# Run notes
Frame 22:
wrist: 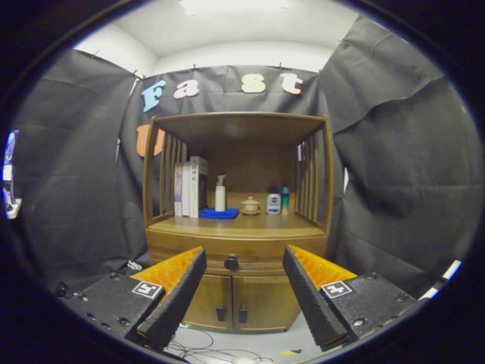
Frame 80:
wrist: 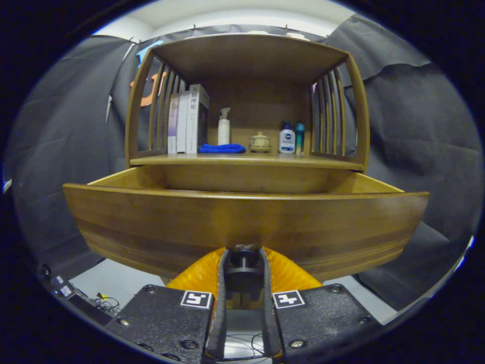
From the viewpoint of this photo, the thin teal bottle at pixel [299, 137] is 58.6 cm away.
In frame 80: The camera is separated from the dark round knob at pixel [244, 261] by 11.5 cm.
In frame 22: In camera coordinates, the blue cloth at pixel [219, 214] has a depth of 62.5 cm.
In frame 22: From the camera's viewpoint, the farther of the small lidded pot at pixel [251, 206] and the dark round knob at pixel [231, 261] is the small lidded pot.
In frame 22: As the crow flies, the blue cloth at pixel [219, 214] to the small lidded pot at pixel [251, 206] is 14.1 cm.
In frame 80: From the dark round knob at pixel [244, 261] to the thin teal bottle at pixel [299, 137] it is 58.8 cm.
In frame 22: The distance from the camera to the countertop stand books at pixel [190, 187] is 62.1 cm.
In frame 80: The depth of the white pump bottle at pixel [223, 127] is 57.2 cm.
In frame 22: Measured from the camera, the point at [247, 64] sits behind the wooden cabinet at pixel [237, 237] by 71.6 cm.
